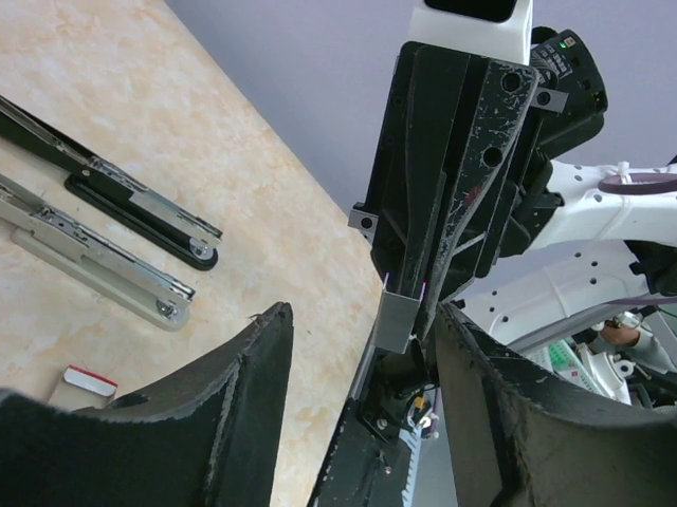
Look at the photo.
Question: Is the spot at (540, 373) at a shallower depth than the spot at (213, 201)?
Answer: Yes

Question: Depth-wise, the spot at (315, 42) or the spot at (68, 207): which comes first?
Answer: The spot at (68, 207)

Question: Which lies at a shorter distance from the camera: the spot at (286, 458) or the spot at (54, 212)?
Answer: The spot at (54, 212)

Question: Using depth, how far is the spot at (213, 201) from the spot at (607, 252)? Roughly is fine.
Answer: 0.45 m

